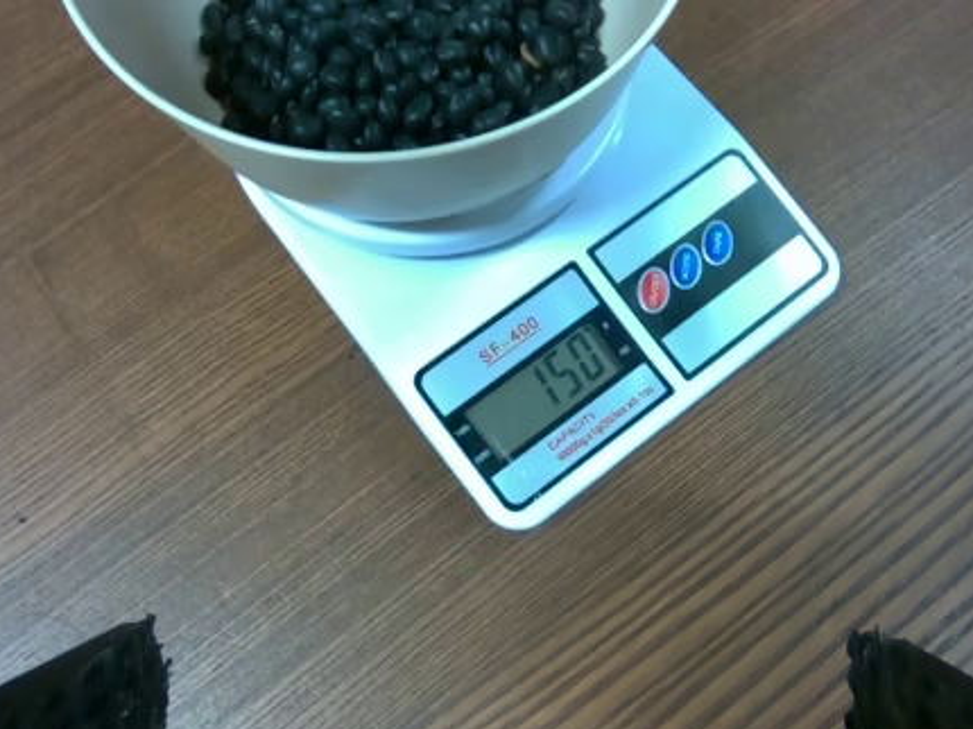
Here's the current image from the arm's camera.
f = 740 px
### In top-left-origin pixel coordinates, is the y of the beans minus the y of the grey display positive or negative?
Negative

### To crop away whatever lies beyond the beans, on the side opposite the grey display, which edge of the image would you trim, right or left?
Left

